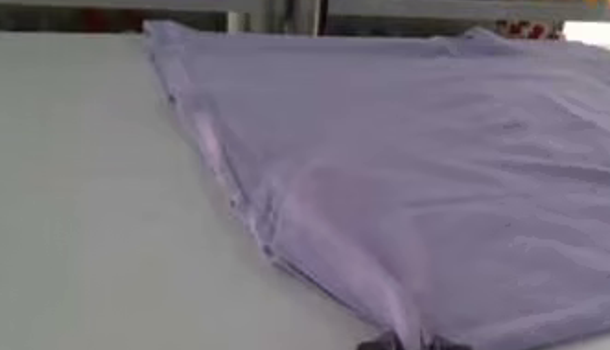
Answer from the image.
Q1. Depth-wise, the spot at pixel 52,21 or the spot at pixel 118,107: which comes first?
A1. the spot at pixel 118,107

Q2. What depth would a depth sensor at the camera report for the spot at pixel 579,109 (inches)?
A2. around 18.9 in

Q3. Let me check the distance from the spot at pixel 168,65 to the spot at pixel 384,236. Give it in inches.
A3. around 9.6 in

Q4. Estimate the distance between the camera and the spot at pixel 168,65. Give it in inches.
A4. around 18.0 in

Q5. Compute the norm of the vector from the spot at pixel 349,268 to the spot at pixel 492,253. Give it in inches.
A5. around 3.0 in

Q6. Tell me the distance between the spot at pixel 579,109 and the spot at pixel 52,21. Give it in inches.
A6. around 38.0 in

